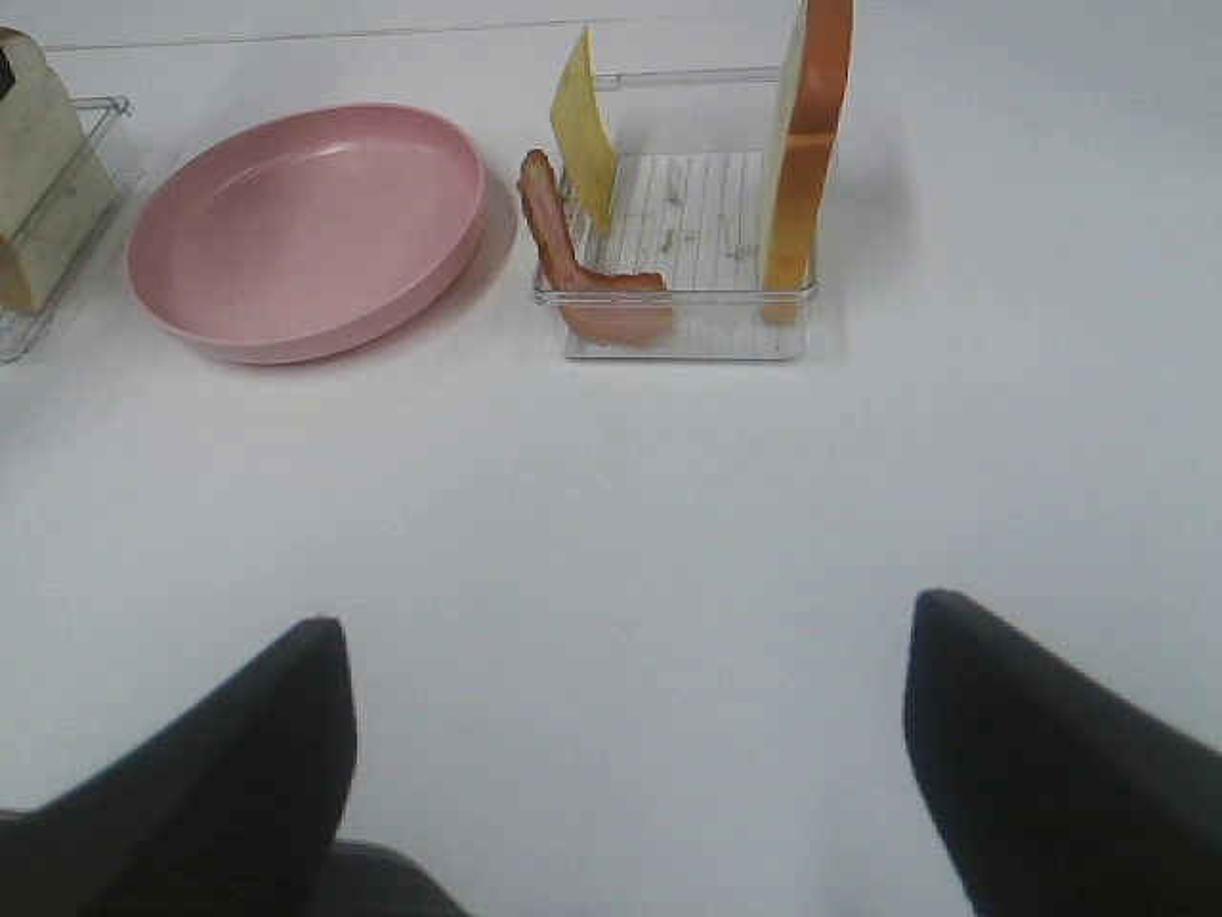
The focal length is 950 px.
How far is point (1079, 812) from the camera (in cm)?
8.1
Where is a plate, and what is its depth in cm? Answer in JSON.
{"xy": [308, 230], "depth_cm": 56.9}
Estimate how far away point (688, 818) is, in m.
0.333
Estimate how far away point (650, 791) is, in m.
0.341
